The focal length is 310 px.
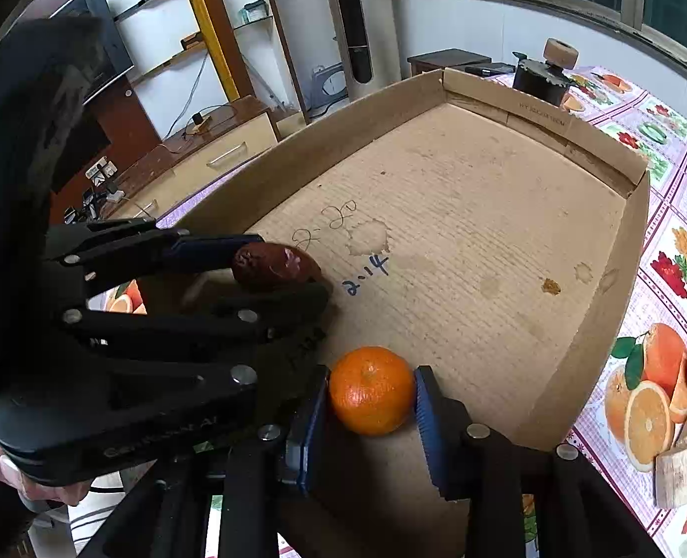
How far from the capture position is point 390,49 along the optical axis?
143.8 cm

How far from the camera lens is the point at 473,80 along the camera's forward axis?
0.697ft

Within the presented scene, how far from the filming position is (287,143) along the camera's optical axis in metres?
0.19

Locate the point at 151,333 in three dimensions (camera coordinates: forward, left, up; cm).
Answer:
(7.6, 5.6, -1.5)

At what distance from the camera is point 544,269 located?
14.2 cm

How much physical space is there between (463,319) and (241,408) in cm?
10.6

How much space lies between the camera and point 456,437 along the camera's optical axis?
7.1 centimetres

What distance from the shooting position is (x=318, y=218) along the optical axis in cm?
19.0

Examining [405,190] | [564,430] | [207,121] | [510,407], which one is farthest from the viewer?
[207,121]

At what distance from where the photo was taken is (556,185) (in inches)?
6.90

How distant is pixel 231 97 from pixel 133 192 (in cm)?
83.1

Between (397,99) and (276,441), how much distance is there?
24.8 cm

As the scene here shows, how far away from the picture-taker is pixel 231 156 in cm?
151.4

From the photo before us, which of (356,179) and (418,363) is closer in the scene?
(418,363)

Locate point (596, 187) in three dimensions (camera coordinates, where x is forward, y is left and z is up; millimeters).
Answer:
(170, -193, 76)

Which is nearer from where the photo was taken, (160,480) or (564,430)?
(160,480)

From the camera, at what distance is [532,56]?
0.92m

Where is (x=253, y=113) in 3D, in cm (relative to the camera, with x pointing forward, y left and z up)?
(145.1, 50.0, 90.0)

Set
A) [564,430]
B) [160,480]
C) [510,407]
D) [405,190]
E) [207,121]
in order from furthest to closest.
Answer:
[207,121] → [405,190] → [510,407] → [564,430] → [160,480]

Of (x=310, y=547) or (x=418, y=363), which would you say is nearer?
(x=310, y=547)

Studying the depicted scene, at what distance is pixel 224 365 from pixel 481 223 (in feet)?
0.51

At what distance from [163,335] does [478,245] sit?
0.15 meters

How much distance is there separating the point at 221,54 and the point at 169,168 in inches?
29.14
